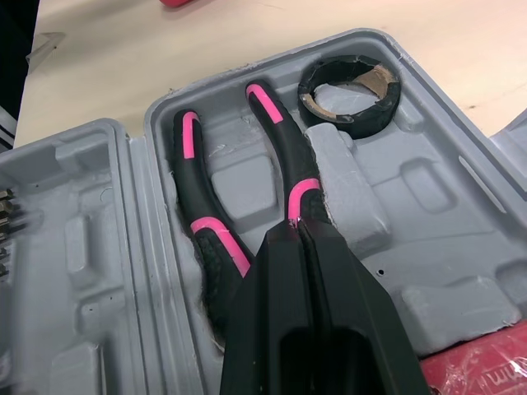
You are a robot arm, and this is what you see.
**Question:** Filling the blank in 'the black tape roll is to the ___ of the scuffed red tape measure', which word makes it true, left or right?
**Answer:** left

**Question:** If something were placed exactly halfway between the scuffed red tape measure and the black tape roll, would it appear to the right of the scuffed red tape measure?
**Answer:** no

**Question:** If the true camera distance of the black tape roll were mistakenly recorded as the distance of the scuffed red tape measure, would the recorded value for the scuffed red tape measure be too high or too low?
**Answer:** too high

